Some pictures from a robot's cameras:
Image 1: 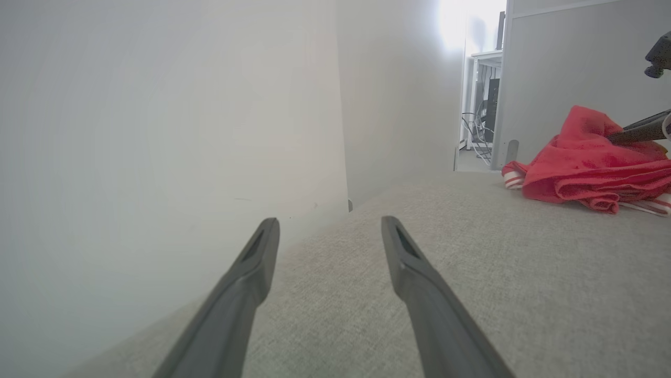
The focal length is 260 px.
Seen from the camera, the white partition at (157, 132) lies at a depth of 27.3 centimeters.
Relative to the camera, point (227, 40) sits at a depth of 31.7 centimeters.
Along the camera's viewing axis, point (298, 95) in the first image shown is 41.0 centimeters out.
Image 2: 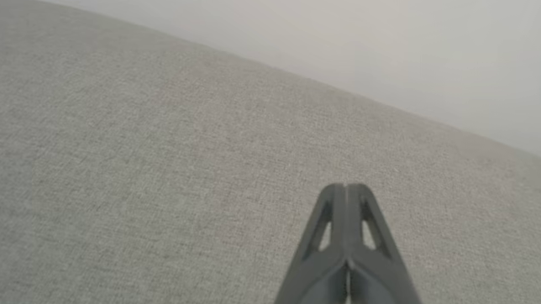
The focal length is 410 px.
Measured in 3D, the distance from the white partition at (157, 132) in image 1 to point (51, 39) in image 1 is 10.9 centimeters.
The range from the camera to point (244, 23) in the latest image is 61.5 centimeters.
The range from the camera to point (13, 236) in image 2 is 23.6 centimeters.
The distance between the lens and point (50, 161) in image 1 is 21.4 centimeters.
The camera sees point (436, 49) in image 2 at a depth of 60.0 centimeters.
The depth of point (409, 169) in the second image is 35.7 centimeters.
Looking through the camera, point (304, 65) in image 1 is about 41.1 centimeters away.
